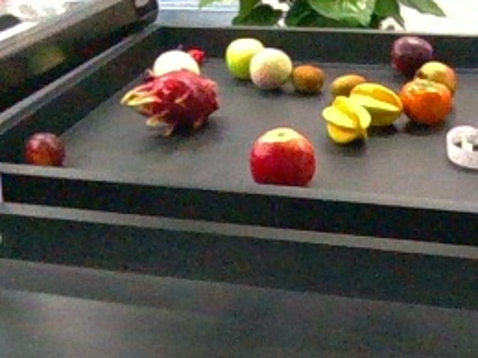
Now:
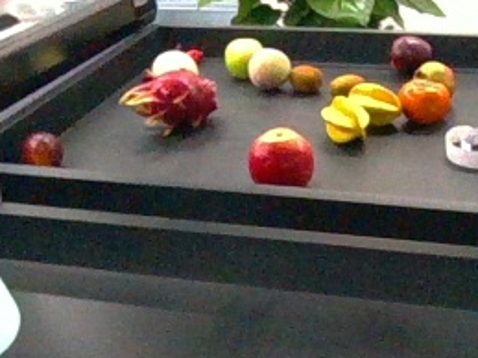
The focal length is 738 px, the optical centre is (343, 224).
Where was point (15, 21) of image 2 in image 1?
[17, 21]
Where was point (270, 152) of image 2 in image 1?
[271, 152]
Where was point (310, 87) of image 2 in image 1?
[311, 87]
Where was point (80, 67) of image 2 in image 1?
[81, 67]
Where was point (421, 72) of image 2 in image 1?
[422, 73]
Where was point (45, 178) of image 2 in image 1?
[47, 178]
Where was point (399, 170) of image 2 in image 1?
[400, 170]
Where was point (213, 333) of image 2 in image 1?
[214, 332]
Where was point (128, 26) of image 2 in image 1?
[129, 26]
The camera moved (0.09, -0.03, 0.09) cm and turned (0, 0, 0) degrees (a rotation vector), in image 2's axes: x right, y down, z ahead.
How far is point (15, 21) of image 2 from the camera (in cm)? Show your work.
Same point in image 1: (17, 21)
Lens distortion: small
Corrected for the turn = (17, 21) rotated by (0, 0, 0) degrees = (17, 21)
Parallax in x = 17 - 15 = 2 px, too small to triangulate
Depth by eye: about 136.5 cm
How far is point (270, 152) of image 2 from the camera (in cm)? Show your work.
Same point in image 1: (271, 152)
Lens distortion: small
Corrected for the turn = (271, 152) rotated by (0, 0, 0) degrees = (271, 152)
Parallax in x = 271 - 270 = 1 px, too small to triangulate
Depth by eye: about 105.4 cm
